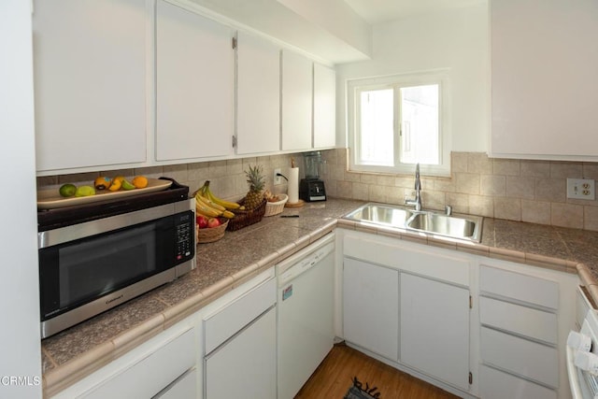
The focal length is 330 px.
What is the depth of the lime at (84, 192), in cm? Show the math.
Edge pixels: (75, 193), (95, 190)
True size ≈ 6.7 cm
Size in pixels = √((95 − 75)² + (193 − 190)²) = 20 px
Distance from the camera = focal length × true size / size in pixels = 330 × 6.7 / 20 = 110.5 cm
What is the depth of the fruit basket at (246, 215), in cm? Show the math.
Edge pixels: (226, 229), (265, 207)
True size ≈ 27.2 cm
Size in pixels = √((265 − 226)² + (229 − 207)²) = 45 px
Distance from the camera = focal length × true size / size in pixels = 330 × 27.2 / 45 = 199.5 cm
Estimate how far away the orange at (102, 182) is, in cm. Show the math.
Edge pixels: (93, 183), (111, 183)
True size ≈ 6.2 cm
Size in pixels = 111 − 93 = 18 px
Distance from the camera = focal length × true size / size in pixels = 330 × 6.2 / 18 = 113.7 cm
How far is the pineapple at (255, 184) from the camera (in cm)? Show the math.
Edge pixels: (256, 165), (252, 209)
True size ≈ 29.1 cm
Size in pixels = √((256 − 252)² + (209 − 165)²) = 44 px
Distance from the camera = focal length × true size / size in pixels = 330 × 29.1 / 44 = 218.2 cm
